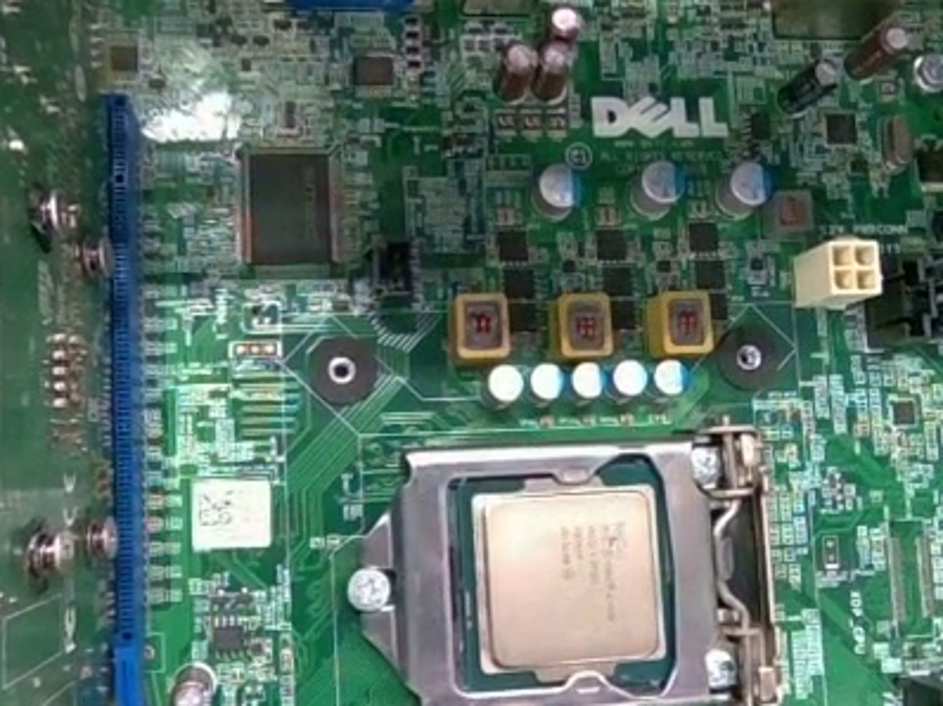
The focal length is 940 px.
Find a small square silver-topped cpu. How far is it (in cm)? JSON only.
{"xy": [567, 557], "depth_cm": 16.0}
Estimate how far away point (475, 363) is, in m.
0.163
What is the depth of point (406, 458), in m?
0.162
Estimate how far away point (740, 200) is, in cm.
16.9
